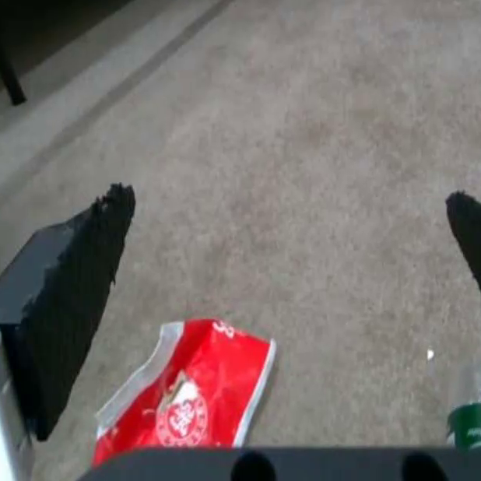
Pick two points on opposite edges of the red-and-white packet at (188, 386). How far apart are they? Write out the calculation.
True size ~ 12.1 cm
Endpoints: (113, 396), (267, 376)
Size in the image = sqrt((267 - 113)**2 + (396 - 376)**2) = 155 px
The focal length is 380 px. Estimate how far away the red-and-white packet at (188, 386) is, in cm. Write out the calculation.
Depth = focal length * true size / size in the image = 380 * 12.1 / 155 = 29.7 cm
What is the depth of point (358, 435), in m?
0.293
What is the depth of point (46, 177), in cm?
58.2
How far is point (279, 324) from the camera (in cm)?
36.5
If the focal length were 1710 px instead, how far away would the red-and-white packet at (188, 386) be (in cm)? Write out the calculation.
Depth = focal length * true size / size in the image = 1710 * 12.1 / 155 = 133.5 cm
